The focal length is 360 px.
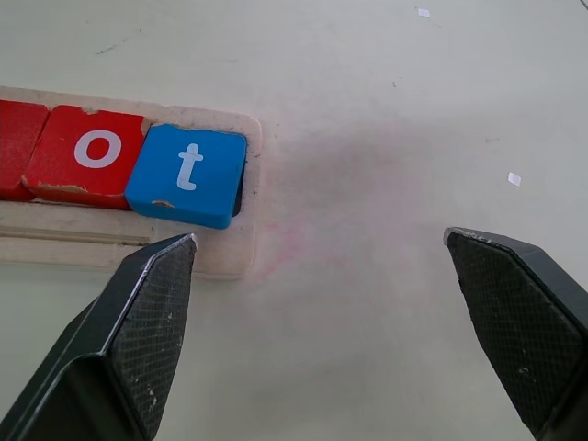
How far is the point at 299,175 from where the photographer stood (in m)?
0.13

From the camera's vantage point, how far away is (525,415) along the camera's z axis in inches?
2.71

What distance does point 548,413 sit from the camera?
2.49 inches

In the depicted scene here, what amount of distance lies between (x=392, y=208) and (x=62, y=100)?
0.12m

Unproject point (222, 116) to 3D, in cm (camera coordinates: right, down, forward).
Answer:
(-2.5, -3.9, 13.5)

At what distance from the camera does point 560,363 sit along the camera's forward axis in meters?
0.06

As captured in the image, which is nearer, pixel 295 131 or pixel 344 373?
pixel 344 373

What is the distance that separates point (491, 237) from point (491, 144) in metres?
0.08

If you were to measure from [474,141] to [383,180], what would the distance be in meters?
0.05

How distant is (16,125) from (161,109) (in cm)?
4.5

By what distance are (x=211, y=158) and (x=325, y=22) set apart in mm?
97

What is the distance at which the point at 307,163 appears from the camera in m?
0.14

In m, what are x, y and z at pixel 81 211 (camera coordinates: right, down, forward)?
(-0.065, -0.003, 0.111)

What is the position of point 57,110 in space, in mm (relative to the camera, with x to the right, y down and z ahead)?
(-78, -37, 119)

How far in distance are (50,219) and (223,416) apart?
0.08 meters

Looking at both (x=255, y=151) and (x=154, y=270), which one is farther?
(x=255, y=151)

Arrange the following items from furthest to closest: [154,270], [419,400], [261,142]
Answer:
1. [261,142]
2. [419,400]
3. [154,270]

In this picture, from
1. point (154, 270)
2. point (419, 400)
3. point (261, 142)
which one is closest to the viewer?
point (154, 270)

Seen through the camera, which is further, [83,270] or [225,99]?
[225,99]

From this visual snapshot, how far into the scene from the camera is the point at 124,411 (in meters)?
0.06

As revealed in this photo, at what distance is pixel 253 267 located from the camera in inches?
4.59

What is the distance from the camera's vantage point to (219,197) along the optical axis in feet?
0.37

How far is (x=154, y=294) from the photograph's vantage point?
2.79 inches
